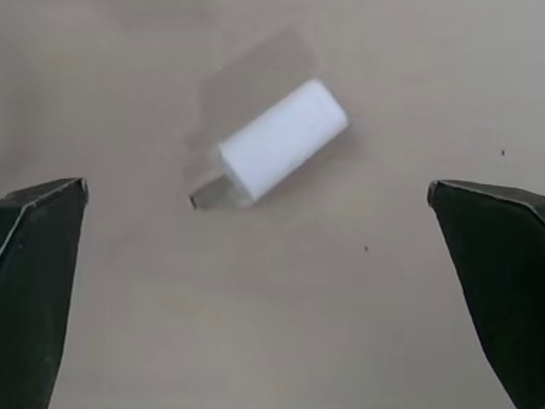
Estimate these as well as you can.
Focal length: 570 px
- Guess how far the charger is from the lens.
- 19.3 centimetres.
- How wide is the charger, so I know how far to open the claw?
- 2.2 centimetres.
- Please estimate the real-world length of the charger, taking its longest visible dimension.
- 6.6 centimetres.
